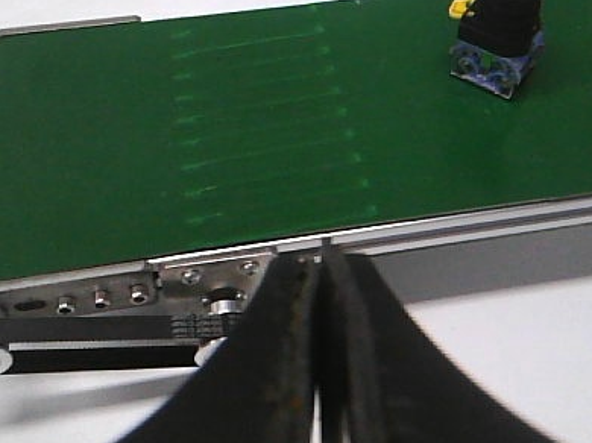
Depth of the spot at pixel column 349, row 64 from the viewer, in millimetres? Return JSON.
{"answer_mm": 371}
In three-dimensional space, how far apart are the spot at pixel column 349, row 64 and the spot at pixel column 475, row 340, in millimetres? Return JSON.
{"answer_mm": 148}
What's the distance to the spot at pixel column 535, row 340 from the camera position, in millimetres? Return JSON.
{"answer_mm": 363}
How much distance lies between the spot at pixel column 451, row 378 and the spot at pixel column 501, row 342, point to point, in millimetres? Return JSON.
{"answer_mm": 295}
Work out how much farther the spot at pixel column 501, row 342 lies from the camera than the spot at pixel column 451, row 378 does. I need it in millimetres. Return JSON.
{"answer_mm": 281}
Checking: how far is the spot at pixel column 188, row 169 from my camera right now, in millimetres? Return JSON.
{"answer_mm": 334}
